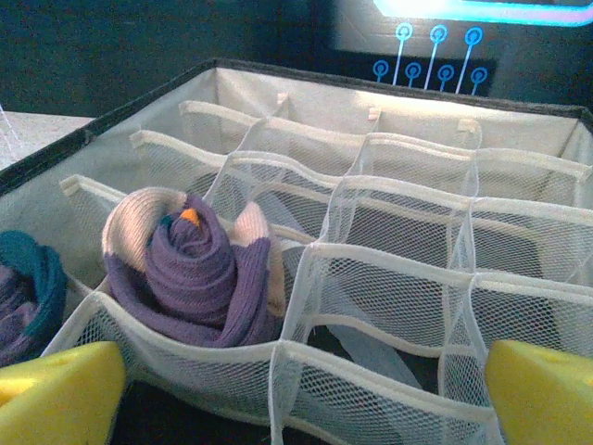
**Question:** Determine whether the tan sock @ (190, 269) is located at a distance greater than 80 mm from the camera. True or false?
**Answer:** True

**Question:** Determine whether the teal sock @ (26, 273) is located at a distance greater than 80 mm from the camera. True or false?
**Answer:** True

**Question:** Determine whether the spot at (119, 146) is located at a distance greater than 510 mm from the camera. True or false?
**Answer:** False

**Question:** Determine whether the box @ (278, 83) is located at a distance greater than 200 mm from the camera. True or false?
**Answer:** True

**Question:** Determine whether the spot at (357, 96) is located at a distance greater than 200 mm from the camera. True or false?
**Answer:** True

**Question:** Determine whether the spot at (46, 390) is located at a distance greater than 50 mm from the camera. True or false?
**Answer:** True

